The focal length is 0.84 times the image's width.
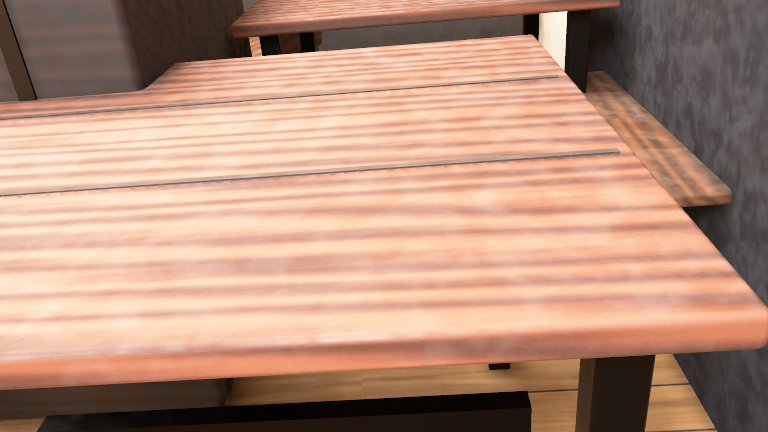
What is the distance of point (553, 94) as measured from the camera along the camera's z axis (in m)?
0.912

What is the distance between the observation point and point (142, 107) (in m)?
1.013

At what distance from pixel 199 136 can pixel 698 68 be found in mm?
965

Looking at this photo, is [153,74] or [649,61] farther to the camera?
[649,61]

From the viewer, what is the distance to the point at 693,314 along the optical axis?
458 millimetres

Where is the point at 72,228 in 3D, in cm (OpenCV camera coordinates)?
(-31.7, 1.3, 66.1)

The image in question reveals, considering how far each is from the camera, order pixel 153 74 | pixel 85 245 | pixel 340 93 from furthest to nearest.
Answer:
pixel 153 74 → pixel 340 93 → pixel 85 245

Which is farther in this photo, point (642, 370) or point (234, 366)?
point (642, 370)

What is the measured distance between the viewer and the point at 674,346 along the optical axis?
0.465 meters

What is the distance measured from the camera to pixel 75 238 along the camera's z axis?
25.23 inches

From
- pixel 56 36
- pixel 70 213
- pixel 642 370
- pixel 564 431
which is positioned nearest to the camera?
pixel 642 370

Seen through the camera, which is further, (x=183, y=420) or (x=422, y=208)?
(x=183, y=420)

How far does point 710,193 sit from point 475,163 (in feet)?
2.173

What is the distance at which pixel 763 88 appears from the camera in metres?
1.041

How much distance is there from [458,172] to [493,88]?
0.994 feet

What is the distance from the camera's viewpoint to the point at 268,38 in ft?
5.447

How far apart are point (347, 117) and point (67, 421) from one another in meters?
0.738

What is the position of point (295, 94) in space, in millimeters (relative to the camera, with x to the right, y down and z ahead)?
(-139, -190, 1017)

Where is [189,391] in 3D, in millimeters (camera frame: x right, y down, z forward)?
(-427, 385, 1425)

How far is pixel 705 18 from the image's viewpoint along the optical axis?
1225mm

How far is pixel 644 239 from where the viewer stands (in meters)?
0.551

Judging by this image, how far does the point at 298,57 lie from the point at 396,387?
758 millimetres

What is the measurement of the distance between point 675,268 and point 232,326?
1.135 feet
